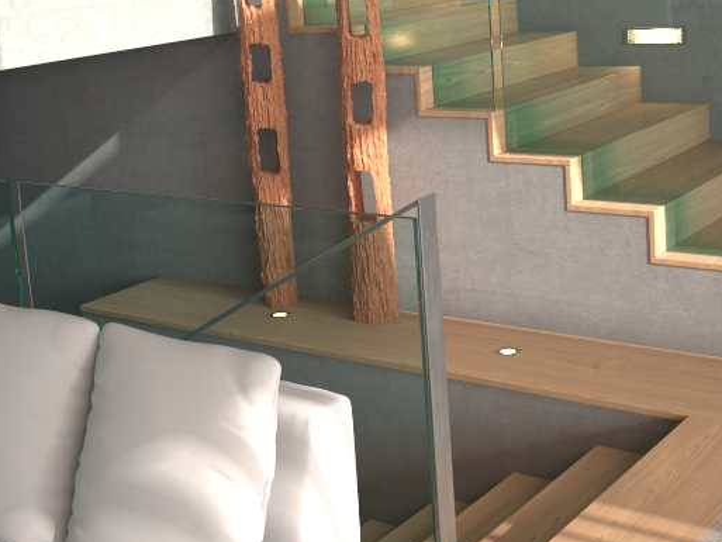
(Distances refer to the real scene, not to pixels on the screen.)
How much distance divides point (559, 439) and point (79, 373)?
2.32 metres

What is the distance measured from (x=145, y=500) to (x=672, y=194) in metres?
2.87

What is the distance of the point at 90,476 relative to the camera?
2.37m

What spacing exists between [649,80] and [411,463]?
2.22 metres

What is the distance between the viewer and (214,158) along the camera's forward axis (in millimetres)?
5772

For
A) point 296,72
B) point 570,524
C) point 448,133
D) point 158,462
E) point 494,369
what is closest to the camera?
point 158,462

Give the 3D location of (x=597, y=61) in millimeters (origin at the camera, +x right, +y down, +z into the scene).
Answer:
(878, -780, 4626)

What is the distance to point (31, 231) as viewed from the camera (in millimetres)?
3457

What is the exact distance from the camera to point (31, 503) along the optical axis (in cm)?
250

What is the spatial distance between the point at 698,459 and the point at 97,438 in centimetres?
205

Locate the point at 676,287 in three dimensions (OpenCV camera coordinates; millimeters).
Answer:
(1135, 55, 4600)

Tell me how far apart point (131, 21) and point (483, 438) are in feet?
7.03

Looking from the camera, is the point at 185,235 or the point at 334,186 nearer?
the point at 185,235

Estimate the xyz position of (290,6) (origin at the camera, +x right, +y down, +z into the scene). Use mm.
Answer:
(-302, -1140, 5280)

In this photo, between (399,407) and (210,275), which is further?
(210,275)

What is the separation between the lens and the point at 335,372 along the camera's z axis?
2.92 meters

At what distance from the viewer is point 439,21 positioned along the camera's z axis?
16.3 ft

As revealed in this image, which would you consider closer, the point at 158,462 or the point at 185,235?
the point at 158,462

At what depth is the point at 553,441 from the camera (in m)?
4.42

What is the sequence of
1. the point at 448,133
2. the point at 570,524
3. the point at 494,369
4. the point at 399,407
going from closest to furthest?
the point at 399,407
the point at 570,524
the point at 494,369
the point at 448,133

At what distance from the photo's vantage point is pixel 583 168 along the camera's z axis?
15.7 feet

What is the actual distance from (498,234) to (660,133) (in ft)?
2.52

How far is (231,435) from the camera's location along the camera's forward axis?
2202 millimetres
